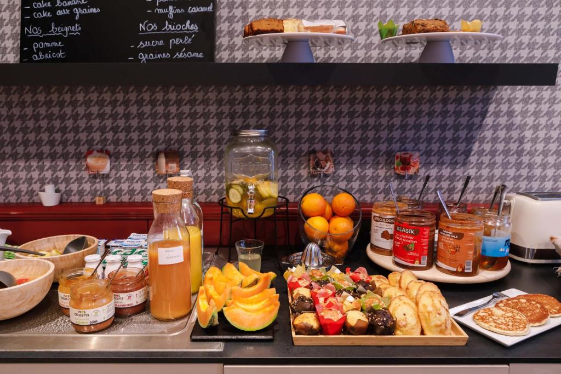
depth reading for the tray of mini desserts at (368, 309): 3.8ft
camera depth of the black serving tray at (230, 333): 3.8ft
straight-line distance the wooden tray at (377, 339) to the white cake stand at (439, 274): 1.1ft
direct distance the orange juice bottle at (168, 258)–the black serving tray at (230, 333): 0.7ft
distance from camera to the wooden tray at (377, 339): 3.7ft
